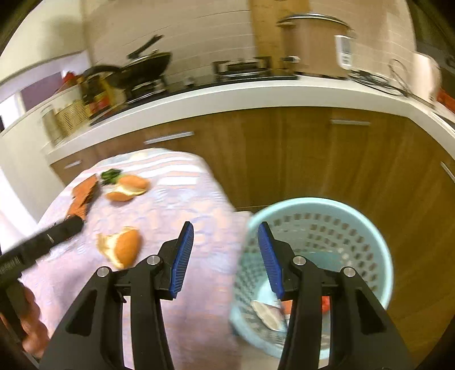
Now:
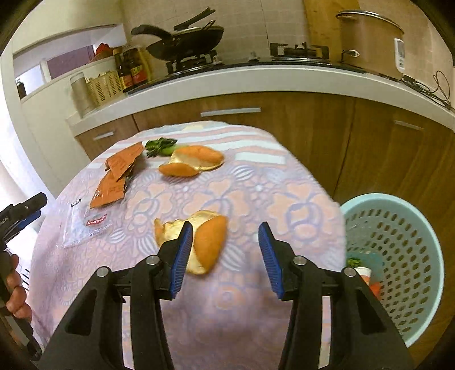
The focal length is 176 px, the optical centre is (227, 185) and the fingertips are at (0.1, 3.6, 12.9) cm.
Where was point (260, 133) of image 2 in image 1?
[184, 157]
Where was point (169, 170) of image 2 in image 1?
[113, 197]
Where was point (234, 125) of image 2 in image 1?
[166, 152]
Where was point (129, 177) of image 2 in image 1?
[89, 203]
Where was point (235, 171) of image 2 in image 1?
[155, 194]
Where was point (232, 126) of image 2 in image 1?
[165, 153]
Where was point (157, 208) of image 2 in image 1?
[106, 226]
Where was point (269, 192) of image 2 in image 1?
[176, 209]
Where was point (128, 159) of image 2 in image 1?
[87, 189]
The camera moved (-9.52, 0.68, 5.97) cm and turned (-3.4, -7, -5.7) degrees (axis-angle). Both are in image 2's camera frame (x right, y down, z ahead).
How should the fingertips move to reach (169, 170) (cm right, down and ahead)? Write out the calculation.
Match in image 1: (113, 197)
Lens distortion: too large to triangulate
Depth by eye: about 23.6 cm
Right of the camera: about -8.1 cm
Down from the camera: about -2.0 cm
Offset = (right, down, depth) - fingertips = (-8.1, -2.0, 23.6) - (0.1, 3.6, 12.9) = (-8.2, -5.6, 10.7) cm
Is that point where the fingertips would close? no
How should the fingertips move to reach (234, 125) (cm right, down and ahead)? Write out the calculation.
Match in image 1: (166, 152)
Lens distortion: too large to triangulate
Depth by eye: about 32.3 cm
Right of the camera: about 1.4 cm
Down from the camera: about -11.4 cm
Offset = (right, down, depth) - fingertips = (1.4, -11.4, 32.3) - (0.1, 3.6, 12.9) = (1.3, -15.0, 19.4) cm
Is that point where the fingertips would close? no
